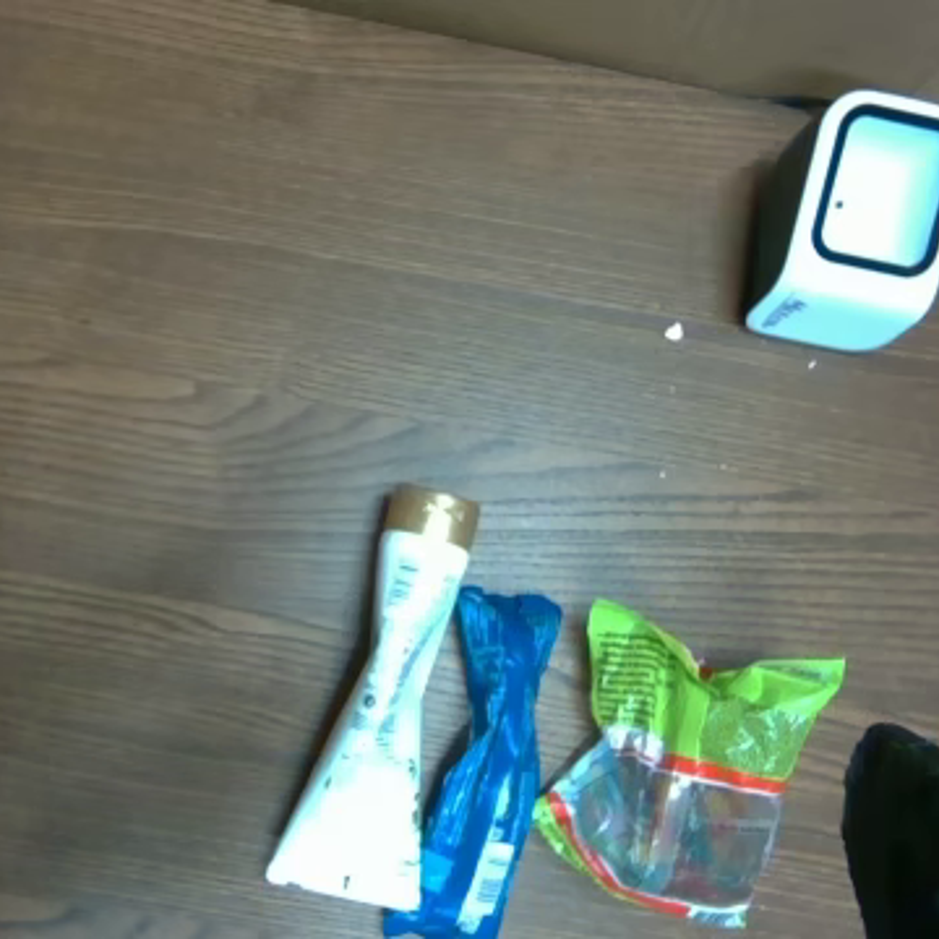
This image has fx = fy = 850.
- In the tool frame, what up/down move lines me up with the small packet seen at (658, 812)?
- 26.5 centimeters down
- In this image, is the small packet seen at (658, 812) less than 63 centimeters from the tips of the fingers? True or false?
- True
